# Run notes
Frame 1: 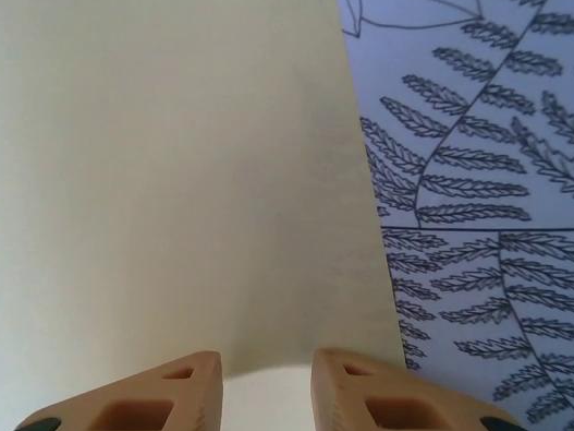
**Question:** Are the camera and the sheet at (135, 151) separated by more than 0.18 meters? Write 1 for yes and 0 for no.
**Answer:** 0

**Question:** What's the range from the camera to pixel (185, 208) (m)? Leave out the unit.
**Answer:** 0.093

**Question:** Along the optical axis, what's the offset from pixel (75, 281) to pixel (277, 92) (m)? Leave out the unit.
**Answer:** -0.044

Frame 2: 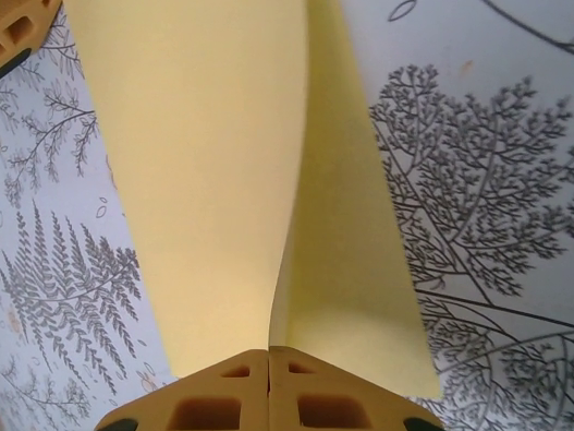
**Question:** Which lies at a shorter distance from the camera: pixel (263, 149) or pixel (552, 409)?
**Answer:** pixel (552, 409)

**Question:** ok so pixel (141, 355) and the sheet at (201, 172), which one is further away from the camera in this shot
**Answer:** pixel (141, 355)

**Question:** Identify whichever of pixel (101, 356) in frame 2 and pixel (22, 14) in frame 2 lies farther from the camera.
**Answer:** pixel (101, 356) in frame 2

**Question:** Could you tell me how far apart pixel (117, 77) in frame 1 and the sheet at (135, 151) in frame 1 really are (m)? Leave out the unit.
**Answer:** 0.016

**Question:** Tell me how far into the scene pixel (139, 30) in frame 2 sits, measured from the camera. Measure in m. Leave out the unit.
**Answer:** 0.127

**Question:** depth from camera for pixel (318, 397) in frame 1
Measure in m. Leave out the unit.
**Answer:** 0.089

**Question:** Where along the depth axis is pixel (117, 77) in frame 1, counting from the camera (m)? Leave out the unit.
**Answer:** 0.090

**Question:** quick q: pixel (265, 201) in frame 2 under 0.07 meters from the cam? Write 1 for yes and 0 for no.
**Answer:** 0

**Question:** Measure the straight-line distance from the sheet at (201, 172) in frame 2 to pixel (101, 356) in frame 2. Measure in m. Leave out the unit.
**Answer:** 0.127

